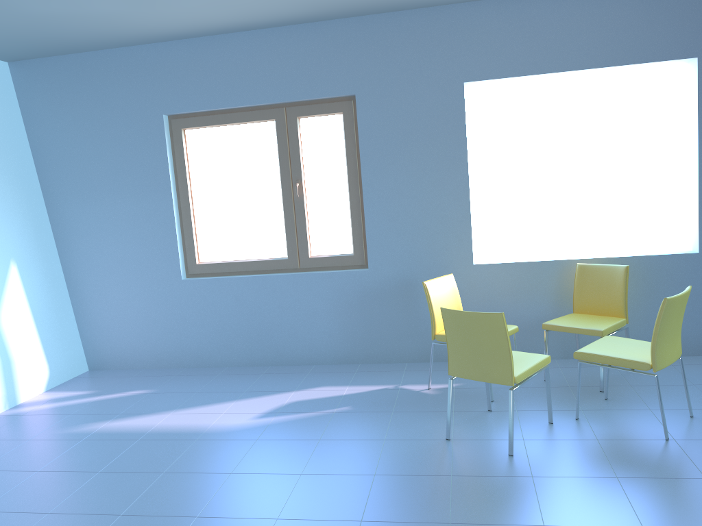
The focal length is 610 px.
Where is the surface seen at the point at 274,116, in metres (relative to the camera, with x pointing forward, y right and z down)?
(4.49, -0.56, -1.08)

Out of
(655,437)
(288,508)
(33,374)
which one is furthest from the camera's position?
(33,374)

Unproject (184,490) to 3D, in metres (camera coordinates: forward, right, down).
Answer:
(2.81, -0.77, 1.05)

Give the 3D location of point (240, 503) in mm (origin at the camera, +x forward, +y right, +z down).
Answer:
(2660, -481, 1051)

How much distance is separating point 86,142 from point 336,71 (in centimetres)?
205

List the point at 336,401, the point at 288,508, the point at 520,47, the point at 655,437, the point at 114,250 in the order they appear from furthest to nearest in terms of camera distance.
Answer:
the point at 114,250
the point at 520,47
the point at 336,401
the point at 655,437
the point at 288,508

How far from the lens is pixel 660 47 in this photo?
3930 mm

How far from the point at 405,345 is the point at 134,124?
104 inches

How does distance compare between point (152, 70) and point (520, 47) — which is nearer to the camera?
point (520, 47)

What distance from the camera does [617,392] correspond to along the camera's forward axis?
11.8 ft

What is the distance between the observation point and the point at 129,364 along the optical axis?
4926mm

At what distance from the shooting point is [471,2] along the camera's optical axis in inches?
161

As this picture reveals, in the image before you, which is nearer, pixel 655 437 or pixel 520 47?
pixel 655 437

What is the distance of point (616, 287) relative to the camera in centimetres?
388

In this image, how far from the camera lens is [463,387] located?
3889mm

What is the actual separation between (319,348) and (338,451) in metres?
1.56

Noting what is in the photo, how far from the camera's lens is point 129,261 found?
15.8 feet

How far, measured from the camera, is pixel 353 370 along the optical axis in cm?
445

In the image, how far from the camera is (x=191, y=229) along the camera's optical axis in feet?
15.5

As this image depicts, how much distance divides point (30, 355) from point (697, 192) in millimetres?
4767

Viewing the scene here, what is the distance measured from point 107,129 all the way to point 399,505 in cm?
362

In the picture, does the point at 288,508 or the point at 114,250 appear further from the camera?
the point at 114,250

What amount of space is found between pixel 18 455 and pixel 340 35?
333 cm
